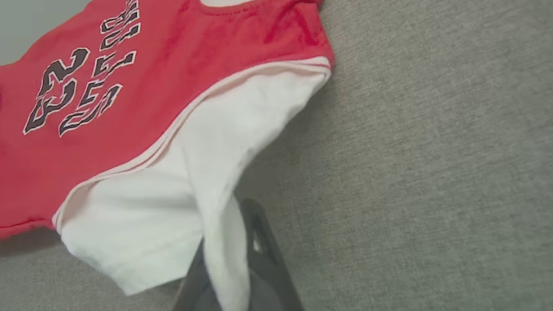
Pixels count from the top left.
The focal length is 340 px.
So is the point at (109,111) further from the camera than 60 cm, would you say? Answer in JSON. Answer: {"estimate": false}
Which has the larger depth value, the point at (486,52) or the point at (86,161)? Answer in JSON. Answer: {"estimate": "point at (86,161)"}
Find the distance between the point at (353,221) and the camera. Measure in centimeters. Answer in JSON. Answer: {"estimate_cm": 13.2}
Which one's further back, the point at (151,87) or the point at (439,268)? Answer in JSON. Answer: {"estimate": "point at (151,87)"}
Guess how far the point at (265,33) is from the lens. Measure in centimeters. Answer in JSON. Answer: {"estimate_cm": 18.4}
